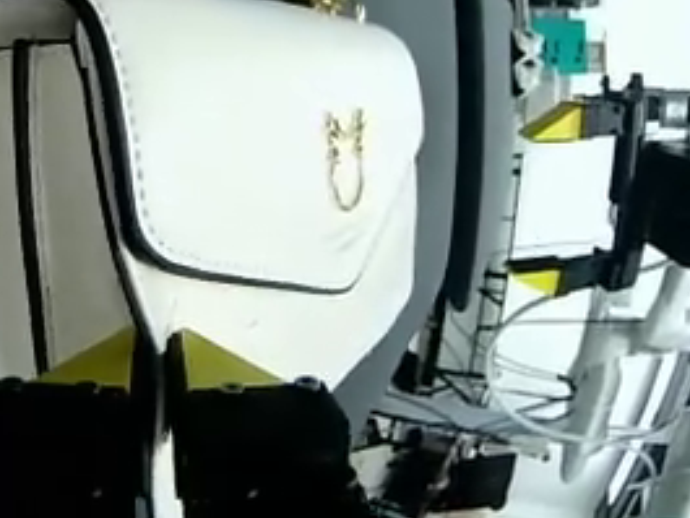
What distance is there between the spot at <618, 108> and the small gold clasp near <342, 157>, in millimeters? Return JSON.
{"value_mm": 275}

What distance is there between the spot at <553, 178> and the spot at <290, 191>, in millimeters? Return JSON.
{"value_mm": 4872}

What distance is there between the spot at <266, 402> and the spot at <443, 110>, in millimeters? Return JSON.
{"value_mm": 576}

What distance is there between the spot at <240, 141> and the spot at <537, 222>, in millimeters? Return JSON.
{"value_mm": 4950}

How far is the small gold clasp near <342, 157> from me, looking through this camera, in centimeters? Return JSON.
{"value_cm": 16.6}

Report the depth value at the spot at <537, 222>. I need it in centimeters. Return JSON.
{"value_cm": 473.8}

